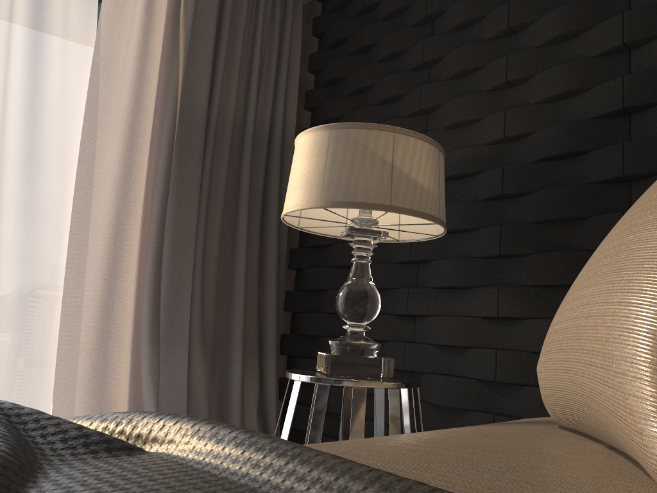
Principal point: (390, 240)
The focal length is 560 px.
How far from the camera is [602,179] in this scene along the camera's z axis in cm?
162

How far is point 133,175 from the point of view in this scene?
215cm

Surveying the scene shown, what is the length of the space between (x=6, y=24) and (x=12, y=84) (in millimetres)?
193

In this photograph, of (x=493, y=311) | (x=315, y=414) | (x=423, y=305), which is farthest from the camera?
(x=423, y=305)

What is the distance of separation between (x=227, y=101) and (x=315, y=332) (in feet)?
3.69

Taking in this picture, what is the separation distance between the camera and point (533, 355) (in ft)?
5.56

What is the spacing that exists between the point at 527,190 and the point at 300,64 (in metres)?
1.76

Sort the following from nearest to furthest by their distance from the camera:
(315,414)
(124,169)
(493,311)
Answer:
1. (315,414)
2. (493,311)
3. (124,169)

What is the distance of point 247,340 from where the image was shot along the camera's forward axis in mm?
2472

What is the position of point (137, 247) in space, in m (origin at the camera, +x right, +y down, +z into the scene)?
(-0.96, 0.02, 2.14)

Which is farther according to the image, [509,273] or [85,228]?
[85,228]

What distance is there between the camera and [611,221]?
1.57m

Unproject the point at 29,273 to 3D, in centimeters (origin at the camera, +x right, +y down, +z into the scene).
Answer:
(-123, 11, 193)

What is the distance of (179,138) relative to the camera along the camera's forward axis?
2367 mm

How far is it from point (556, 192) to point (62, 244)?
5.59 feet

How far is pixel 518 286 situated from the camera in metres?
1.76

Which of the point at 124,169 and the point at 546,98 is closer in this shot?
the point at 546,98

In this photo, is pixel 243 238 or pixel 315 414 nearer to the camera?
pixel 315 414

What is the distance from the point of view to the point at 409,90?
2.30 metres

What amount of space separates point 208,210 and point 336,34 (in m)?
1.04

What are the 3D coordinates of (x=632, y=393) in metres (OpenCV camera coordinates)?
(0.14, 0.09, 0.34)

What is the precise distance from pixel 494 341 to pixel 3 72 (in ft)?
6.05

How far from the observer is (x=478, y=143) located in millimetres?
1992
